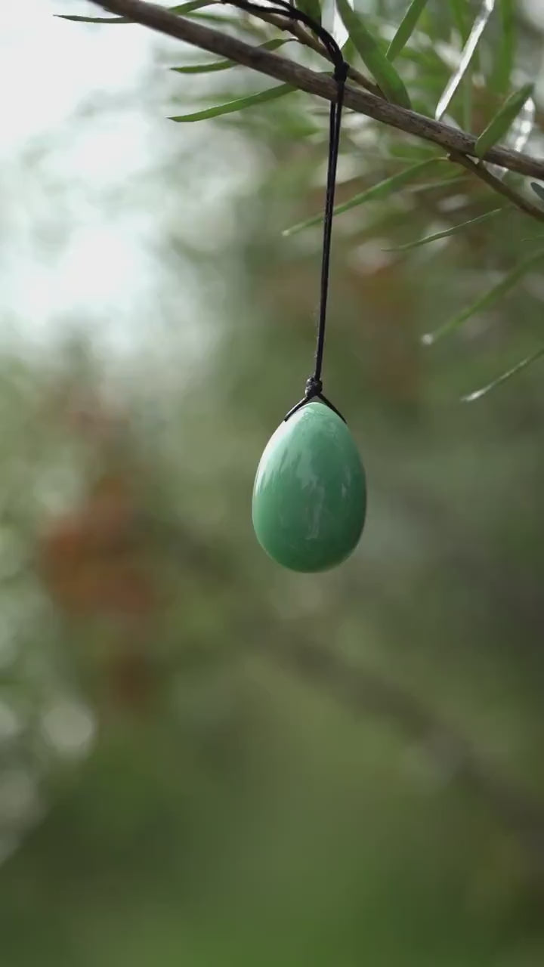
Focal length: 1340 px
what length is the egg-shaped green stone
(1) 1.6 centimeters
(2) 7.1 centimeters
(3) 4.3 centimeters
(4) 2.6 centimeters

(3) 4.3 centimeters

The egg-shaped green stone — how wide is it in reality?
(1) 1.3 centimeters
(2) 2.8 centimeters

(2) 2.8 centimeters

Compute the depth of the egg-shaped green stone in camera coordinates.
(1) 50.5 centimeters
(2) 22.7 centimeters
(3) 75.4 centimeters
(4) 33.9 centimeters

(4) 33.9 centimeters

